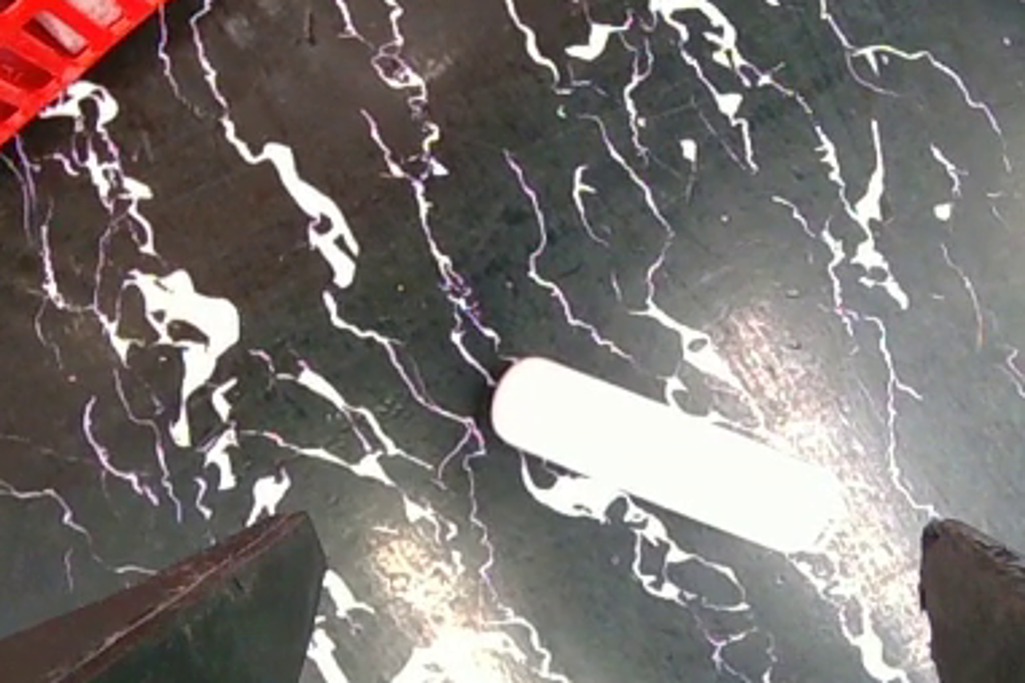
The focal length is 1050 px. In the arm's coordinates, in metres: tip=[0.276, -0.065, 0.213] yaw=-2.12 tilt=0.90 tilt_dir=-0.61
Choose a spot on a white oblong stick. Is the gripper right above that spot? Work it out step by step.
White oblong stick: at (563, 415)
Spot straight below the gripper: (571, 486)
Error right in the picture ≈ -0.004 m
Error up in the picture ≈ 0.022 m
Picture right, in the arm's axes = (cos(yaw), sin(yaw)) = (cos(-2.12), sin(-2.12)) = (-0.522, -0.853)
Picture up, in the arm's axes = (-sin(yaw), cos(yaw)) = (0.853, -0.522)
Move = error right × picture right + error up × picture up = -0.004 × (-0.522, -0.853) + 0.022 × (0.853, -0.522) = (0.021, -0.008) m
New position = tip + move = (0.276, -0.065) + (0.021, -0.008) = (0.297, -0.073) m
Distance to move = √(0.021² + (-0.008)²) = 0.022 m
Lined up (within 0.02 m)? 0.022 ≥ 0.02, so no
